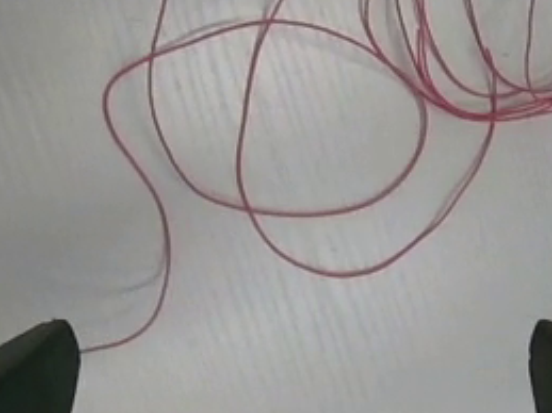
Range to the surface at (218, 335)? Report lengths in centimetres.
31.3 cm
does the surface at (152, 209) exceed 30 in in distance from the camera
no
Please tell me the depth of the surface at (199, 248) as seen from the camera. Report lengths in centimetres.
30.5 cm
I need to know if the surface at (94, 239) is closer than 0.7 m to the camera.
yes
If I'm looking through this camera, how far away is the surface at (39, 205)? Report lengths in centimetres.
28.7 cm
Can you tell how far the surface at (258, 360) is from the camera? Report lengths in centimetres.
32.0 cm
